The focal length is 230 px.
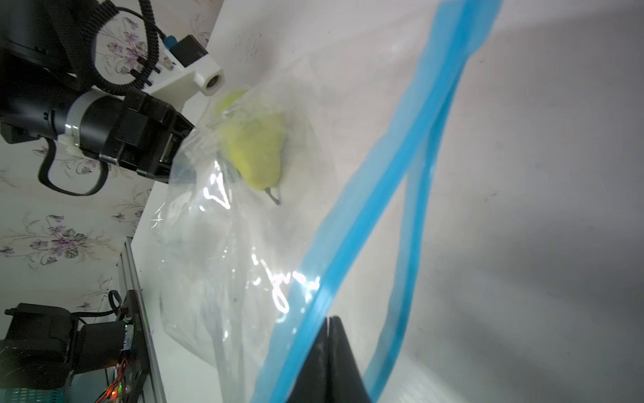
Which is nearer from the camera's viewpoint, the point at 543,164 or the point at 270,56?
the point at 543,164

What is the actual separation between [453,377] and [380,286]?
51 mm

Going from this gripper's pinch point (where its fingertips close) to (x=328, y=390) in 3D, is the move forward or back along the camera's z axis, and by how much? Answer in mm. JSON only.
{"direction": "back", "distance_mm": 30}

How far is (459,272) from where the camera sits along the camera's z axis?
0.117m

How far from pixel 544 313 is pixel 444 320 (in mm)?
40

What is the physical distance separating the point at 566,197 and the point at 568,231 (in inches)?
0.54

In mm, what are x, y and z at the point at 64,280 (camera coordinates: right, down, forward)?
(-623, 179, 541)

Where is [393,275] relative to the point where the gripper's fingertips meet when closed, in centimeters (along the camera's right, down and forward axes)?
(4.2, -0.8, 4.2)

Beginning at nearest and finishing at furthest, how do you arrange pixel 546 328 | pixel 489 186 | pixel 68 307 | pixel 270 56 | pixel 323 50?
pixel 546 328 → pixel 489 186 → pixel 323 50 → pixel 270 56 → pixel 68 307

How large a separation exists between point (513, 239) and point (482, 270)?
0.063ft

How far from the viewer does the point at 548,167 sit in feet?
0.342

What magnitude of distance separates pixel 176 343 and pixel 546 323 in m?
0.370

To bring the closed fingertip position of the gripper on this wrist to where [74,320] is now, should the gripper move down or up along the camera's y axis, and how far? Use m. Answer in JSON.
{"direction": "down", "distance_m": 0.121}

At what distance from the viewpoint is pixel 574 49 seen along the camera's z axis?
0.109 metres

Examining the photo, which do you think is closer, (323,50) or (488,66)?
(488,66)

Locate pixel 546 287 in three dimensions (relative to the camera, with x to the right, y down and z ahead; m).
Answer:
(0.095, 0.035, 0.096)

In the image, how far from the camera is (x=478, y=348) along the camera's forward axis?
0.106 metres

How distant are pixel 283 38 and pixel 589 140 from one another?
0.323 metres

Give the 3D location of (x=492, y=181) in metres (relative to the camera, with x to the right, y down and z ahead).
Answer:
(0.087, -0.009, 0.117)

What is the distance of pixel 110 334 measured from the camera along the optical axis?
0.349 meters

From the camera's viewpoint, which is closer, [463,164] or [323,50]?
[463,164]

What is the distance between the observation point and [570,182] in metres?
0.099

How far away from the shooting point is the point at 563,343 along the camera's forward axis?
0.295 feet

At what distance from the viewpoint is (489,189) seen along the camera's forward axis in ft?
0.382

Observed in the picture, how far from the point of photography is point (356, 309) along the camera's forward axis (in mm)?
149

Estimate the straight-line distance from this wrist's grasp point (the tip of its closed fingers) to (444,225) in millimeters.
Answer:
82

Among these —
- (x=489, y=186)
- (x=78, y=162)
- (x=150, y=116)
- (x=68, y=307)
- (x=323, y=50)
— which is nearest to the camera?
(x=489, y=186)
